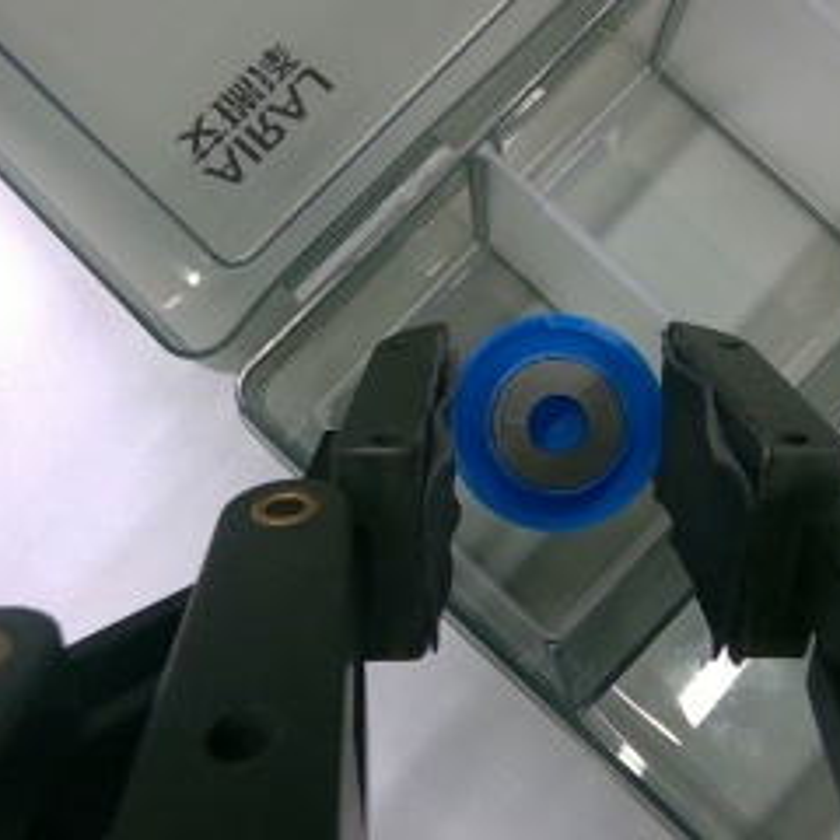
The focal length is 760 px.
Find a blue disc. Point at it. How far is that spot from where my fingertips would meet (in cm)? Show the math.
Where the fingertips would meet: pixel (541, 387), depth ≈ 10.8 cm
Blue disc: pixel (540, 341), depth ≈ 9.6 cm
Ahead = object depth − fingertip depth = 9.6 − 10.8 = -1.2 cm
Right of the fingertips ≈ -0.1 cm
Down from the fingertips ≈ -0.5 cm
Distance = √(ahead² + right² + down²) = √((-1.2)² + (-0.1)² + (-0.5)²) = 1.3 cm
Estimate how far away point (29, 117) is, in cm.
13.9
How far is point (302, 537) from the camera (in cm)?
6.9
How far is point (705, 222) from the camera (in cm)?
14.7
